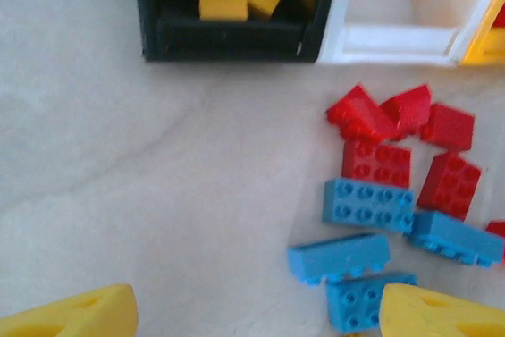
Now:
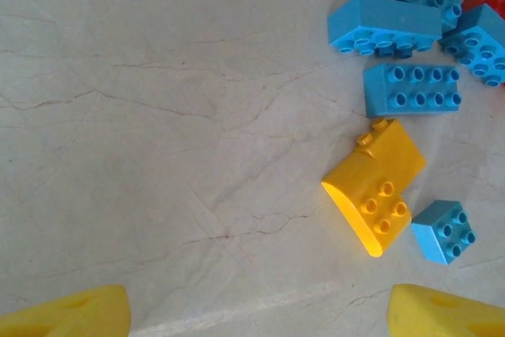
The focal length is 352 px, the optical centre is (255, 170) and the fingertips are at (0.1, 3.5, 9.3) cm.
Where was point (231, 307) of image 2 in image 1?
out of view
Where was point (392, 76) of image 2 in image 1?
[346, 301]
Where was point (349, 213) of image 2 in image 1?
out of view
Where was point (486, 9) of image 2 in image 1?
[437, 216]
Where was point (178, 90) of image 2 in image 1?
out of view
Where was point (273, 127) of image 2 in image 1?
out of view
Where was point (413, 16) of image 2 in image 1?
[358, 254]
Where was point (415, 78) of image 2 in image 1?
[368, 298]
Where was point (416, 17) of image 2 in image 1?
[362, 252]
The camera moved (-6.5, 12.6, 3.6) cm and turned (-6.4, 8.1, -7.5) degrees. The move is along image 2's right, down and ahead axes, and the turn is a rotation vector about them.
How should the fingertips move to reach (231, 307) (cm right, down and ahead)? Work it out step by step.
Match in image 1: out of view, so can't triangulate
Estimated depth ≈ 19.8 cm
Right of the camera = (x − centre x) × depth ÷ focal length = (231 − 255) × 19.8 ÷ 352 = -1.4 cm
Down from the camera = (y − centre y) × depth ÷ focal length = (307 − 170) × 19.8 ÷ 352 = 7.7 cm
Offset = (right, down, depth) − fingertips = (-1.4, 7.7, 19.8) − (0.1, 3.5, 9.3) = (-1.5, 4.2, 10.5) cm
Between the fingers? no
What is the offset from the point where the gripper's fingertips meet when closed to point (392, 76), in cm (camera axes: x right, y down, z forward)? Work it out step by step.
Match in image 1: (346, 301)
Lens distortion: small
With the camera's turn undone = (346, 301) rotated by (6.4, -8.1, 7.5) degrees = (278, 262)
Disparity in y = 262 − 76 = 186 px
Pixels from centre = 262 − 170 = 92 px
Depth = (focal length × move down − pixels from centre × move ahead) ÷ disparity = (352 × 12.6 − 92 × 3.6) ÷ 186 = (4435.2 − 331.2) ÷ 186 = 4104 ÷ 186 = 22.1 cm
Right of the camera = (x − centre x) × depth ÷ focal length = (392 − 255) × 22.1 ÷ 352 = 8.6 cm
Down from the camera = (y − centre y) × depth ÷ focal length = (76 − 170) × 22.1 ÷ 352 = -5.9 cm
Offset = (right, down, depth) − fingertips = (8.6, -5.9, 22.1) − (0.1, 3.5, 9.3) = (8.5, -9.4, 12.8) cm
Between the fingers? no
